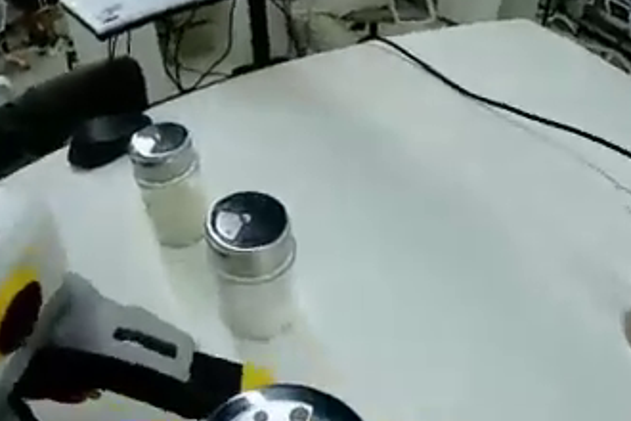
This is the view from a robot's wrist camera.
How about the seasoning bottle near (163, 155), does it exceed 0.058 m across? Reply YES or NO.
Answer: NO
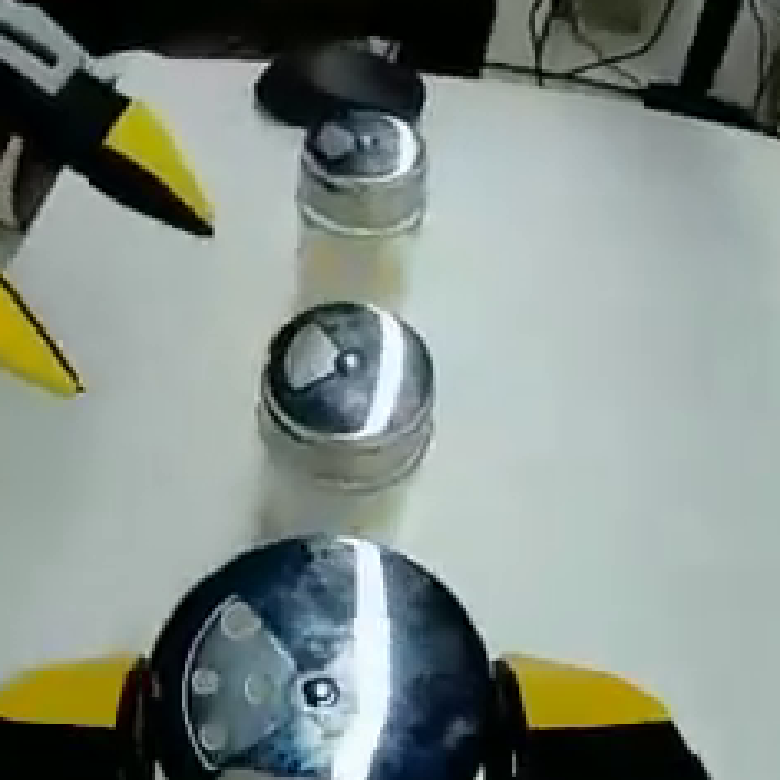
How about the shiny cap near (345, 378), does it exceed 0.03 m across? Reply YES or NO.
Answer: YES
